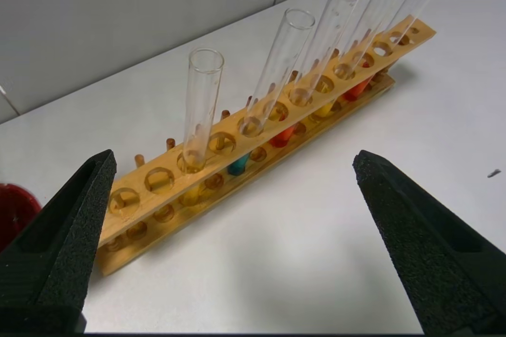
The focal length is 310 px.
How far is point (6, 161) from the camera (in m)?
0.331
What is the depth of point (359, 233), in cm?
31.0
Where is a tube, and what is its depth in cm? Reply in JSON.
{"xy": [205, 69], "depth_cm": 15.7}
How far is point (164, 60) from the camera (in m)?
0.410
